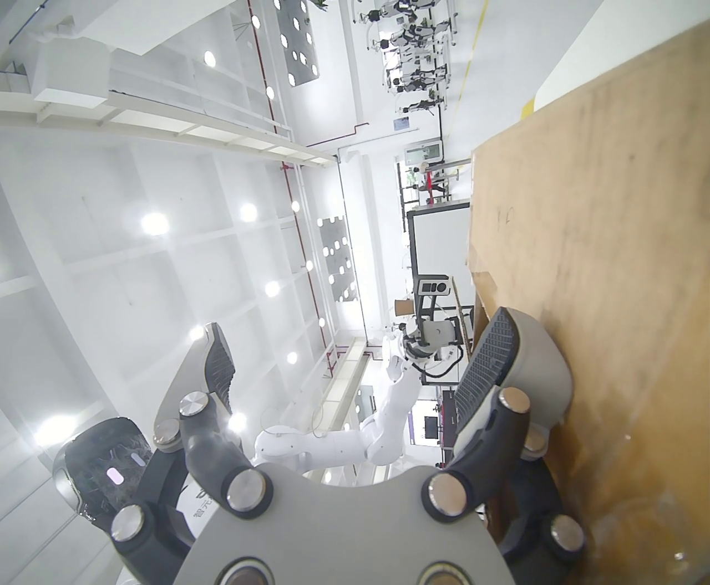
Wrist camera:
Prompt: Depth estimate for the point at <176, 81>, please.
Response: 4001 mm

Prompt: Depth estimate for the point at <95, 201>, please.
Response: 3311 mm

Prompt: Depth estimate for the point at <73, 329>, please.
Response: 2974 mm

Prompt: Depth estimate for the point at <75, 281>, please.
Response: 3099 mm

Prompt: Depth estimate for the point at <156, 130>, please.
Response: 3739 mm

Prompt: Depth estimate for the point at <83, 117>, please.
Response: 3035 mm

